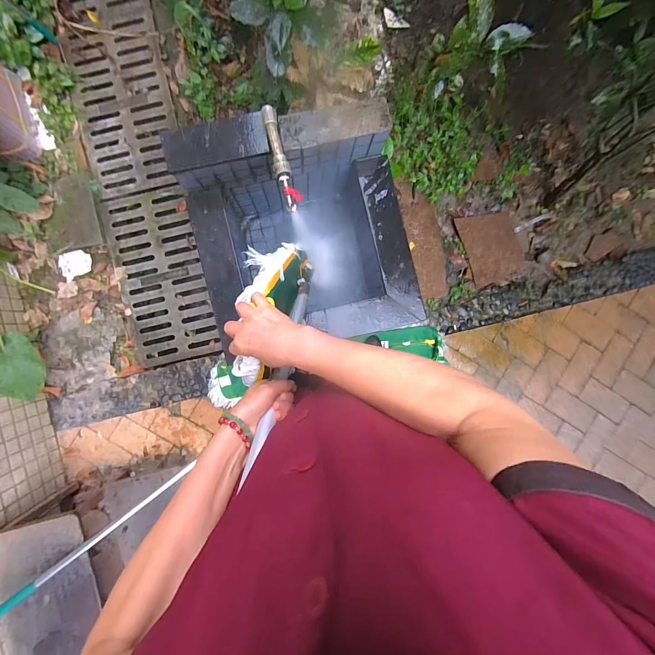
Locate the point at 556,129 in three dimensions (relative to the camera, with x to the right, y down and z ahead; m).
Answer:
(1.002, -0.864, 1.385)

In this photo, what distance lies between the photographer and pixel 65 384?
1.213 metres

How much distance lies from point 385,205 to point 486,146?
765 millimetres

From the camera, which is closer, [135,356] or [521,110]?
[135,356]

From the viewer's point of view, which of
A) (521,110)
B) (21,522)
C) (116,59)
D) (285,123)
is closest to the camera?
(285,123)

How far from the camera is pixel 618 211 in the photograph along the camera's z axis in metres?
1.399

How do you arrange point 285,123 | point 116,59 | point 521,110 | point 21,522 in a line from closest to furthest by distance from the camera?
point 285,123
point 21,522
point 116,59
point 521,110

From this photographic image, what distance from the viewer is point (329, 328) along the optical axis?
3.249ft

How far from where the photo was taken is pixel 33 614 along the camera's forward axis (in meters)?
0.926

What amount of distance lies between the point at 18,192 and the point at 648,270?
2478 millimetres

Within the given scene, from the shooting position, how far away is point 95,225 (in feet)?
3.996

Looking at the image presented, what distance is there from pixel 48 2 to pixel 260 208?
3.707 feet

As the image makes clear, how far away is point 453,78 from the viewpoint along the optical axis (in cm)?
92.8

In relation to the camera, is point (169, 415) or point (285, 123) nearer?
point (285, 123)

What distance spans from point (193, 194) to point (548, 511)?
1005mm

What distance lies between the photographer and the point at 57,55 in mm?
1205

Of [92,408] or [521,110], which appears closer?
[92,408]

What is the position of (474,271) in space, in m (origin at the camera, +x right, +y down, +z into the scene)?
(0.634, -0.241, 1.370)

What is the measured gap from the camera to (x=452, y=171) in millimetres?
1296

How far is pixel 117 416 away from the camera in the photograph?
1.231m

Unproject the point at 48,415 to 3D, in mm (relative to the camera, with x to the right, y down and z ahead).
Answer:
(-1047, 332, 1189)

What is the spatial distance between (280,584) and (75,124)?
1680 millimetres

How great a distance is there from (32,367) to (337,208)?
1.181m
